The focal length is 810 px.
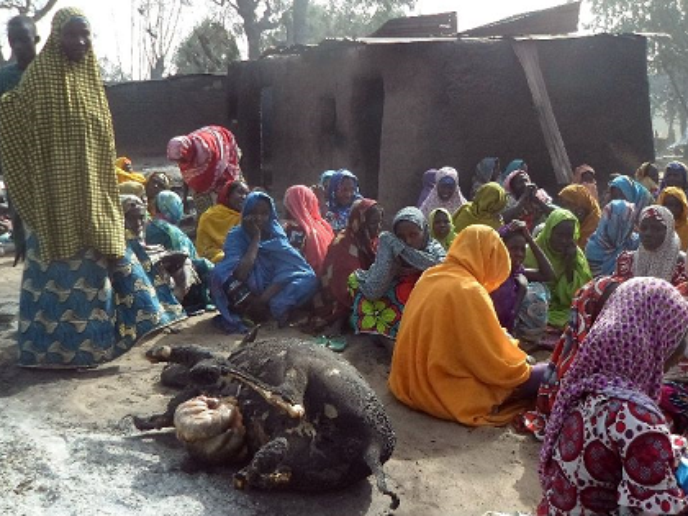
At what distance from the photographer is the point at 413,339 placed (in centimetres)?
514

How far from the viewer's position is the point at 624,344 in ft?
9.22

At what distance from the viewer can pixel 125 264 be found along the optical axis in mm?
5458

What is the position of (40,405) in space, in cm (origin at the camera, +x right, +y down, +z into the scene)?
(-173, 84, 470)

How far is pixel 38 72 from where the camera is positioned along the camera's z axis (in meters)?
4.99

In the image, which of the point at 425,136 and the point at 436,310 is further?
the point at 425,136

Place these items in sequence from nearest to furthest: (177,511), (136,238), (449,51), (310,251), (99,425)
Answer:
(177,511) < (99,425) < (136,238) < (310,251) < (449,51)

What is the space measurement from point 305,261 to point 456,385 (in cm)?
249

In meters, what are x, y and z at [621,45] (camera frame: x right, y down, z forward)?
(3.73, -2.86, 10.74)

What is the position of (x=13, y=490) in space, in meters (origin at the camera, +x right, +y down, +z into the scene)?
(-1.45, 1.02, 3.62)

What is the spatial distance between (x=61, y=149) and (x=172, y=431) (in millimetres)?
1925

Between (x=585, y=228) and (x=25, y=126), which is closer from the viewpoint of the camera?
(x=25, y=126)

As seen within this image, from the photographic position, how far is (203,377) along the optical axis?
424 cm

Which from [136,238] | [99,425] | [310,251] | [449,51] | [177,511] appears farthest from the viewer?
[449,51]

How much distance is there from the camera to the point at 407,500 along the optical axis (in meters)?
3.93

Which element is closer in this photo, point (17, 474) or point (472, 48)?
point (17, 474)

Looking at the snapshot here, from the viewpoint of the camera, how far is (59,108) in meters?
5.04

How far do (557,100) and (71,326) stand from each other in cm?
759

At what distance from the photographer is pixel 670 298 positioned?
287 centimetres

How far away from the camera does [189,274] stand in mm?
7214

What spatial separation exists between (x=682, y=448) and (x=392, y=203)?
748 cm

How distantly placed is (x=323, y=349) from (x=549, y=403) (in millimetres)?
1443

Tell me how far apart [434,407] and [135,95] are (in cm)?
1374
